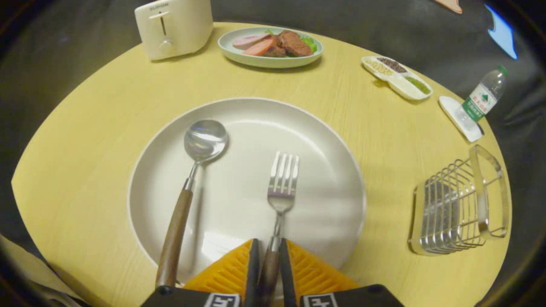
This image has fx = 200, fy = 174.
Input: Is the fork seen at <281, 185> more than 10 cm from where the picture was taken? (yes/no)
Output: yes
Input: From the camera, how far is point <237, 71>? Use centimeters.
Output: about 31.2 cm
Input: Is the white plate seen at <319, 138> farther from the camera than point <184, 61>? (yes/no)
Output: no
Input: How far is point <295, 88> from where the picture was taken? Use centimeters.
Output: about 29.4 cm
